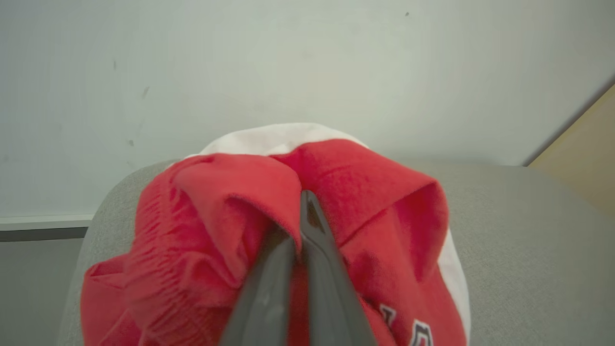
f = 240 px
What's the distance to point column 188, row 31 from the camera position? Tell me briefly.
28.7 centimeters, roughly.

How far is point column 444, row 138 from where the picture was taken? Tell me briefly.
Roughly 54.0 centimeters.

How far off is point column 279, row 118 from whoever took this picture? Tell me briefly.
Roughly 40.7 centimeters.

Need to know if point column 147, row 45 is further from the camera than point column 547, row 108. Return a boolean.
False

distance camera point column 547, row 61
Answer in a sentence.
Its depth is about 44.4 centimeters.

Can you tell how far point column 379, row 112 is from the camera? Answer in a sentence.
The depth is 44.6 centimeters.

